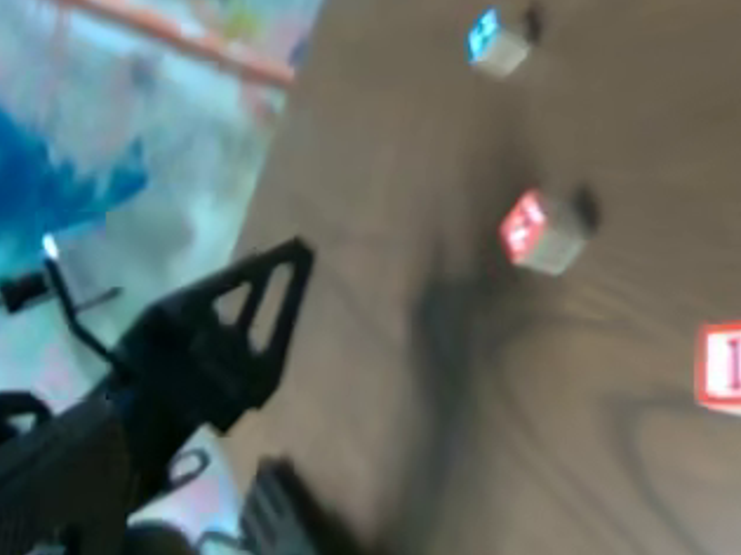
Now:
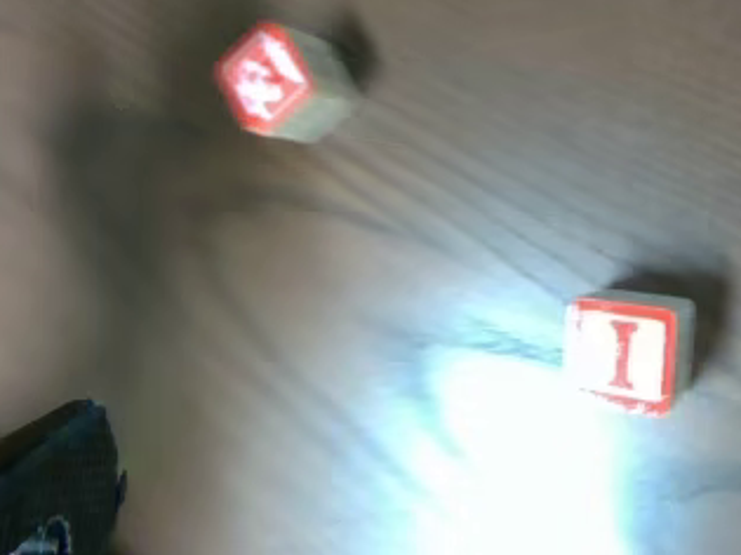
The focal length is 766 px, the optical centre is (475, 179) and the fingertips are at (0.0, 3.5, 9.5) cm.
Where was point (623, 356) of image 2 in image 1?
[735, 365]
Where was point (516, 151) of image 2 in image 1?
[686, 251]
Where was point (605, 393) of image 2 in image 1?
[724, 397]
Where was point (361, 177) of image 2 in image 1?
[590, 292]
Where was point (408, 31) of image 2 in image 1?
[618, 189]
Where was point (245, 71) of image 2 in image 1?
[514, 225]
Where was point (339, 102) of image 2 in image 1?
[577, 242]
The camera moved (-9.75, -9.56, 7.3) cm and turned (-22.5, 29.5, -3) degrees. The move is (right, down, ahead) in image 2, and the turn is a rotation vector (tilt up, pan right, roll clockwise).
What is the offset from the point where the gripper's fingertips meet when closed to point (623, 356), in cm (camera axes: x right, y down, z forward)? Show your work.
Same point in image 1: (735, 365)
Lens distortion: small
Corrected for the turn = (735, 365) rotated by (22.5, -29.5, 3) degrees = (322, 54)
Shift in y = 54 - 356 = -302 px
Pixels from centre = 54 - 179 = -125 px
Depth = (focal length * move down - pixels from centre * move ahead) / shift = (766 * (-9.56) - (-125) * 7.3) / (-302) = (-7322.96 - (-912.5)) / (-302) = -6410.46 / (-302) = 21.2 cm
Right of the camera = (x - centre x) * depth / focal length = (623 - 475) * 21.2 / 766 = 4.1 cm
Down from the camera = (y - centre y) * depth / focal length = (356 - 179) * 21.2 / 766 = 4.9 cm
Offset = (right, down, depth) - fingertips = (4.1, 4.9, 21.2) - (0.0, 3.5, 9.5) = (4.1, 1.4, 11.7) cm
Between the fingers? no
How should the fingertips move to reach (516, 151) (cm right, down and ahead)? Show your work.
Same point in image 1: (686, 251)
Lens distortion: small
Corrected for the turn = (686, 251) rotated by (22.5, -29.5, 3) degrees = (282, -63)
Shift in x = 282 - 516 = -234 px
Pixels from centre = 282 - 475 = -193 px
Depth = (focal length * move right - pixels from centre * move ahead) / shift = (766 * (-9.75) - (-193) * 7.3) / (-234) = (-7468.5 - (-1408.9)) / (-234) = -6059.6 / (-234) = 25.9 cm
Right of the camera = (x - centre x) * depth / focal length = (516 - 475) * 25.9 / 766 = 1.4 cm
Down from the camera = (y - centre y) * depth / focal length = (151 - 179) * 25.9 / 766 = -0.9 cm
Offset = (right, down, depth) - fingertips = (1.4, -0.9, 25.9) - (0.0, 3.5, 9.5) = (1.4, -4.4, 16.4) cm
Between the fingers? no
